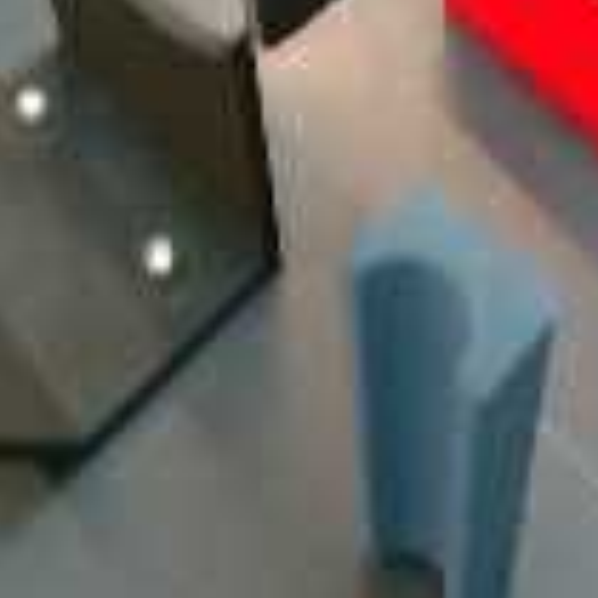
Estimate the distance between the camera and the spot at (x=224, y=429). Answer in inches. Answer in a sentence. -> The depth is 10.8 in.
which one is more distant the spot at (x=304, y=264) or the spot at (x=213, y=2)
Answer in a sentence. -> The spot at (x=213, y=2) is the more distant one.
What's the camera's distance to the spot at (x=42, y=333), in inches? Answer in a sentence. -> I'd estimate 11.4 in.
Range to the spot at (x=111, y=321), in inches? Tell me briefly. -> Roughly 11.4 in.
